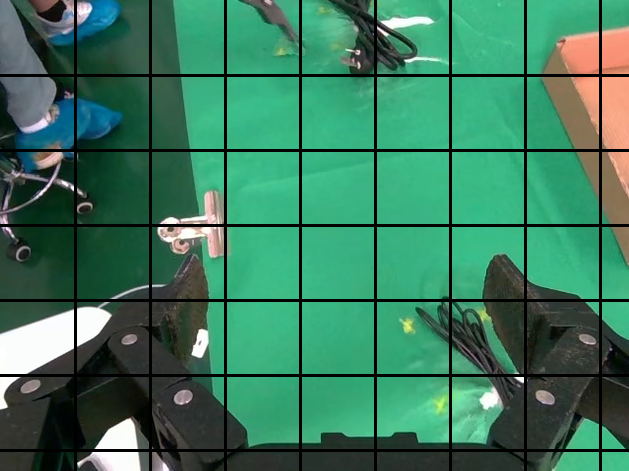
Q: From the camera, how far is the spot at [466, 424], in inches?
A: Around 13.1 in.
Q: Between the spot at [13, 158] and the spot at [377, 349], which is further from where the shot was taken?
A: The spot at [13, 158].
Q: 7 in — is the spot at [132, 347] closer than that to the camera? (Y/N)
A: Y.
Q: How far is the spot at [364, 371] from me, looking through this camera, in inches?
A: Around 14.0 in.
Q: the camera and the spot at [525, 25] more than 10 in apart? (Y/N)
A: Y.
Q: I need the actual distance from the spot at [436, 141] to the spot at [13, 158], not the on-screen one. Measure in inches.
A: Around 48.0 in.
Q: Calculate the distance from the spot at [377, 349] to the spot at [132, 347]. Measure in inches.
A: Around 11.4 in.
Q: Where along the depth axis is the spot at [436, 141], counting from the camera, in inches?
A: Around 17.4 in.
